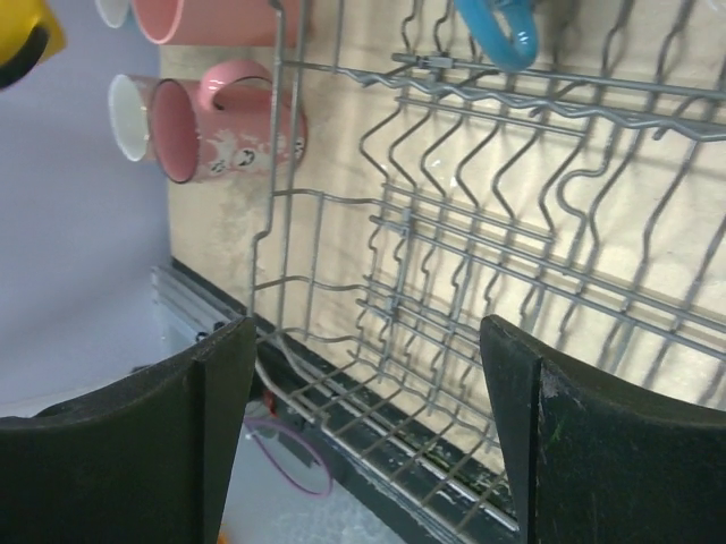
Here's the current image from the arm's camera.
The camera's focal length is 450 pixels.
To switch this shot from landscape to portrait, suppose you rotate it a quarter turn to the right, clockwise. Would the yellow cup at [31, 33] then sit below or above the small blue handled mug at [513, 53]?
above
Which side edge of the image does the yellow cup at [31, 33] manage to be nearer to than the small blue handled mug at [513, 53], left or right?
left
